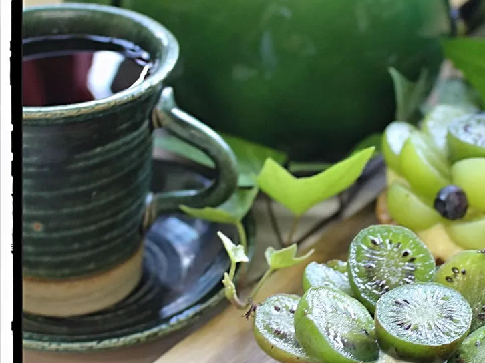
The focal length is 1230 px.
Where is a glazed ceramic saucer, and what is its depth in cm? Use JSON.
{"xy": [159, 286], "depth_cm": 39.7}
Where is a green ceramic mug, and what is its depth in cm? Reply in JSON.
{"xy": [102, 169], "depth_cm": 36.0}
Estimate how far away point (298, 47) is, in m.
0.411
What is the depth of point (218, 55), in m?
0.415
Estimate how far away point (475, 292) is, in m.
0.332
